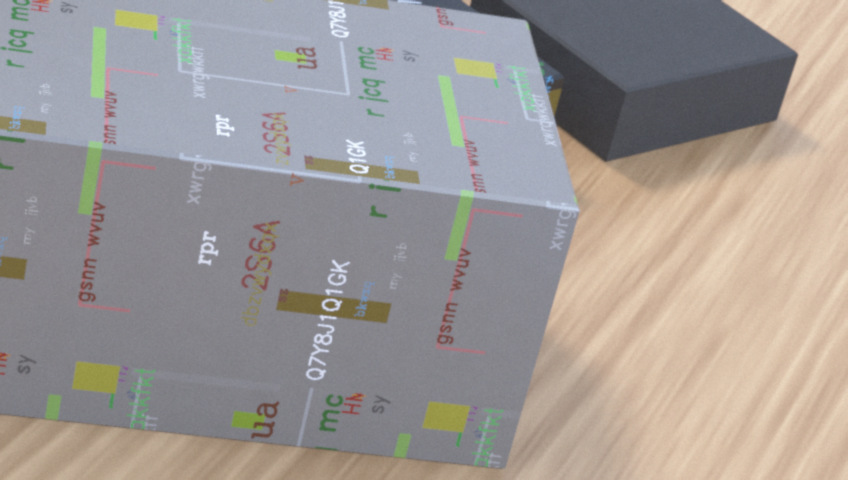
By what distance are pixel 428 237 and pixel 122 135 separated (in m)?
0.059

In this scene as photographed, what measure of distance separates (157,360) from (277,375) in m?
0.023

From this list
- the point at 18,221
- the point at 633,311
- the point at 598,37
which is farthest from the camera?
the point at 598,37

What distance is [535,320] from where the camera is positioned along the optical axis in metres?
0.461

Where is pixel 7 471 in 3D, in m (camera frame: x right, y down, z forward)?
(-0.077, 0.043, 0.448)

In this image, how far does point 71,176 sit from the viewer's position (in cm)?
43.4

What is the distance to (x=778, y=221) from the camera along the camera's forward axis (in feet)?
1.932

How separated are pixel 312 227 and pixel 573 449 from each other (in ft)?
0.270

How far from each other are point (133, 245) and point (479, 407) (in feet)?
0.251

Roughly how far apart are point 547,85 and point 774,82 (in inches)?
3.15

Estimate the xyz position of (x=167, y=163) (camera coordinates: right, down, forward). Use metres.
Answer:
(-0.046, -0.014, 0.434)

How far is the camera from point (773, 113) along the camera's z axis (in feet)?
2.064

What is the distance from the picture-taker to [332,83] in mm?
468

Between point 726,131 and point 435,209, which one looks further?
point 726,131

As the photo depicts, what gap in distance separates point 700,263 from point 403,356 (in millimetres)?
123

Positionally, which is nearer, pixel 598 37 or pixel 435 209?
pixel 435 209

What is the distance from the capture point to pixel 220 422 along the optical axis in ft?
1.533

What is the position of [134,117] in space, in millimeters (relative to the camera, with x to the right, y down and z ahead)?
(-53, -22, 441)

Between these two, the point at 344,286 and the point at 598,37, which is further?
the point at 598,37

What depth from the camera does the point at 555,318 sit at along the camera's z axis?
1.743 ft

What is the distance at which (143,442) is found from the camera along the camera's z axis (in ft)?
1.523

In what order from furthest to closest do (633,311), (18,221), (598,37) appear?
1. (598,37)
2. (633,311)
3. (18,221)

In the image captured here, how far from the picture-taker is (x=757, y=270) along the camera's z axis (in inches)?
22.32
